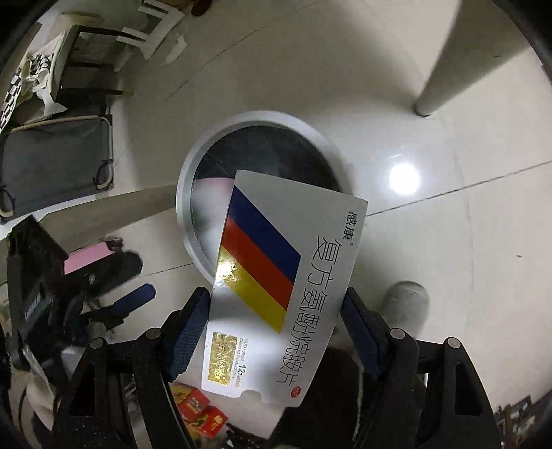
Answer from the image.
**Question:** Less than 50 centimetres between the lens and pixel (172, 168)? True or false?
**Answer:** False.

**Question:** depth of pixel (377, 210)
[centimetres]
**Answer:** 40.0 centimetres.

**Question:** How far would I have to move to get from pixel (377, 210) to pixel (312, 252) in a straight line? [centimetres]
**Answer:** 36.6 centimetres.

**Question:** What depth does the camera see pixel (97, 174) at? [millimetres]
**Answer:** 755 millimetres.

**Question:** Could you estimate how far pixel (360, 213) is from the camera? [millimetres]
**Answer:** 93 millimetres.

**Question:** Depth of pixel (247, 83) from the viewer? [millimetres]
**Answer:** 435 millimetres.

